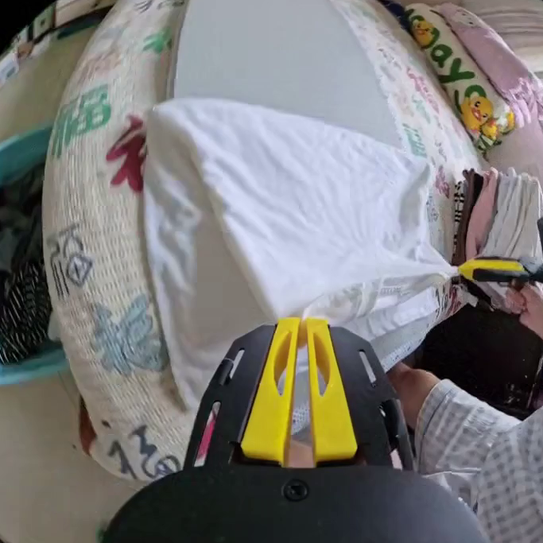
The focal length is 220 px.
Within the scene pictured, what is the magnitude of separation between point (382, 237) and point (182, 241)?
0.304m

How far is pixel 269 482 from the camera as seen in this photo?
0.126 ft

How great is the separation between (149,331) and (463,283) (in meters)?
0.757

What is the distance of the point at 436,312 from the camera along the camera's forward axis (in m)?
0.449

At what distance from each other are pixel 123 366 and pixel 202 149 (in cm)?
23.7

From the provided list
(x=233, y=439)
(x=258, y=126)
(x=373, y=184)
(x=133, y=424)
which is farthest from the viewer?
(x=373, y=184)

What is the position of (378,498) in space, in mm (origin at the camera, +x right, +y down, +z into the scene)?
(24, 53, 30)

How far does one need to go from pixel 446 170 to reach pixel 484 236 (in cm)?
24.2

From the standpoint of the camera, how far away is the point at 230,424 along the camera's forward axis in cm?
6.1

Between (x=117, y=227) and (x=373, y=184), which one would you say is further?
(x=373, y=184)

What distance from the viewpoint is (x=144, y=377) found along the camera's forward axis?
0.632 ft

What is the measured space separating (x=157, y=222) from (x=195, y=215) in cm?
3.9

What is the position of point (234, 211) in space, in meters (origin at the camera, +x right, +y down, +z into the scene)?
(-0.039, -0.064, 0.232)

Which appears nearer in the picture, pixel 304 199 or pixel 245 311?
pixel 245 311

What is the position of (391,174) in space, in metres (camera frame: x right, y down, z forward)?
(0.217, -0.193, 0.368)

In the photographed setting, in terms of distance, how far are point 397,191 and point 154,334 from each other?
1.469ft

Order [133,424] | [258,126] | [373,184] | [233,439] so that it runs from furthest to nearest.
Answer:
[373,184]
[258,126]
[133,424]
[233,439]

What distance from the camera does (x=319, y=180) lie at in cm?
29.5

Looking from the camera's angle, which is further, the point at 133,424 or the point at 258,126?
the point at 258,126

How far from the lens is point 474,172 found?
495 millimetres

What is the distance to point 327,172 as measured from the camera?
0.301 meters

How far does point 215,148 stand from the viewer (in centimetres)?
23.3

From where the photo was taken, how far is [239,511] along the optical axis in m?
0.031
